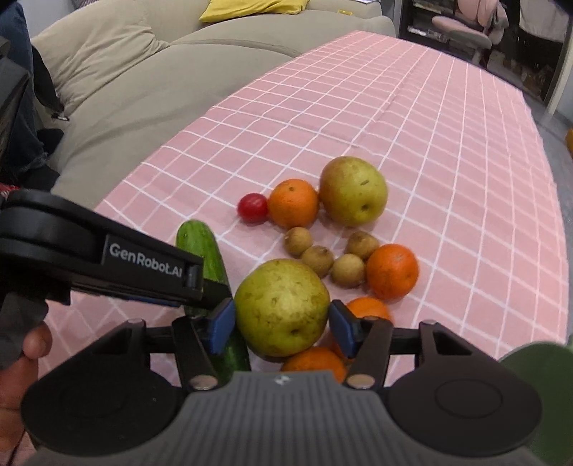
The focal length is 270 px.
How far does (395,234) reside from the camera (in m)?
0.244

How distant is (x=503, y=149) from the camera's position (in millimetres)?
319

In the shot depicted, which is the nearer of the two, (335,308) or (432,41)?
(335,308)

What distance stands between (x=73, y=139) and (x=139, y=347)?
0.646 metres

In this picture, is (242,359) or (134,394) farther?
(242,359)

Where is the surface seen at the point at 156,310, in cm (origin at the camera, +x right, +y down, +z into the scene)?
(-11.2, 6.2, 21.6)

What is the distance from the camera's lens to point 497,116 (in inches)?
14.98

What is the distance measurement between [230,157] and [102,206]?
0.184 m

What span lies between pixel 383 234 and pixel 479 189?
0.550 ft

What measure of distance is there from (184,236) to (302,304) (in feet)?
0.392

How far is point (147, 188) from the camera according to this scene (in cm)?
30.3

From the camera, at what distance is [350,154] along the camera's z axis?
0.308m

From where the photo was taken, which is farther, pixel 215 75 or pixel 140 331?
pixel 215 75

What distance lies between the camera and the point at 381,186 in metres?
0.214

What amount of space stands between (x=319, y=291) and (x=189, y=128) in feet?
1.132

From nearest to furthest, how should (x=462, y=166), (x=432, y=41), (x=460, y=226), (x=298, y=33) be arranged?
(x=460, y=226) → (x=462, y=166) → (x=298, y=33) → (x=432, y=41)

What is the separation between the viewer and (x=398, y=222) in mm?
251

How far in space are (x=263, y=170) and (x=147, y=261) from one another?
237 mm

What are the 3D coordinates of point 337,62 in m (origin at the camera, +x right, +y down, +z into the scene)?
(0.122, -0.396, 0.493)

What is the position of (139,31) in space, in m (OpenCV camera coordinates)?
(-0.491, -0.718, 0.604)

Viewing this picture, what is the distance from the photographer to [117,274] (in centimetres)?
7.1

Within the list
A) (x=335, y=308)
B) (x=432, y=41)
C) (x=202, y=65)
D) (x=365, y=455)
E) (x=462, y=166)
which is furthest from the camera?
(x=432, y=41)

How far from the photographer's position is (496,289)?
0.201 meters
